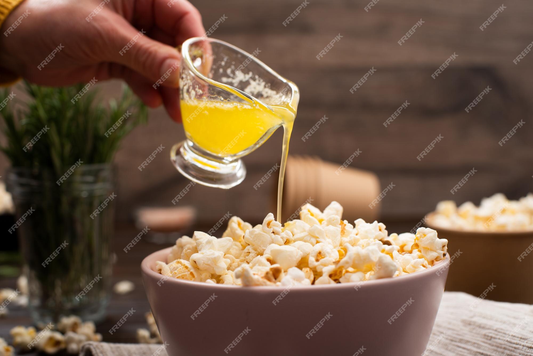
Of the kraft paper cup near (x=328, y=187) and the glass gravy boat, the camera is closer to the glass gravy boat.
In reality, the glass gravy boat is 8cm wide.
